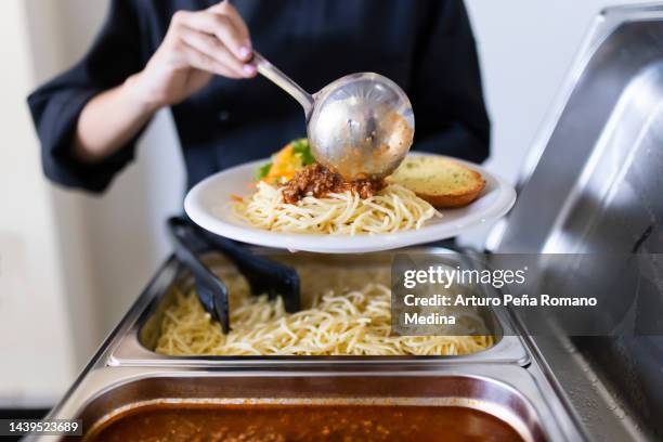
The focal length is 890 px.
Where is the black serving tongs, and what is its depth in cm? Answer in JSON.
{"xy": [242, 260], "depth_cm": 80.7}
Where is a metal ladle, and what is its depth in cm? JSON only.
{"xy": [353, 121], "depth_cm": 65.5}
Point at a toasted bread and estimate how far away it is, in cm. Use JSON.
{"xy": [439, 181], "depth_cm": 73.9}
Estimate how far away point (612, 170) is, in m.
0.76
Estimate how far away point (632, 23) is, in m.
0.75
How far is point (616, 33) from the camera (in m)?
0.76
